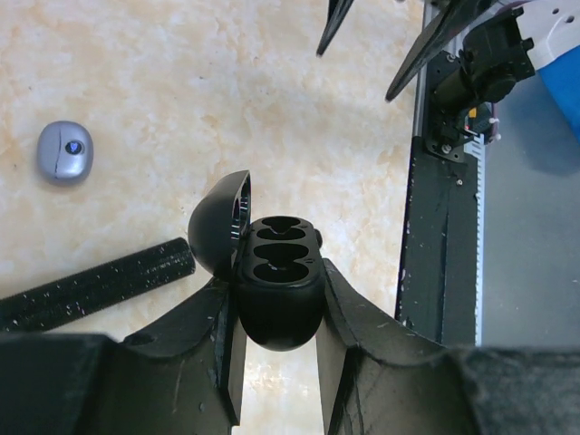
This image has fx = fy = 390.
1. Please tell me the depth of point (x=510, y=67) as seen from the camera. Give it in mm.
roughly 480 millimeters
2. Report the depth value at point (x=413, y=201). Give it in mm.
roughly 538 millimeters
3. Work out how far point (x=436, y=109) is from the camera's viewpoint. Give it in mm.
roughly 594 millimeters
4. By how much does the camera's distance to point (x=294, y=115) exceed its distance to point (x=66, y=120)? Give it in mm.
roughly 110 millimeters
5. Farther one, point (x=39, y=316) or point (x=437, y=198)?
point (x=437, y=198)
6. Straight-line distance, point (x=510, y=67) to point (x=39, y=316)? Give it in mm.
roughly 566 millimeters
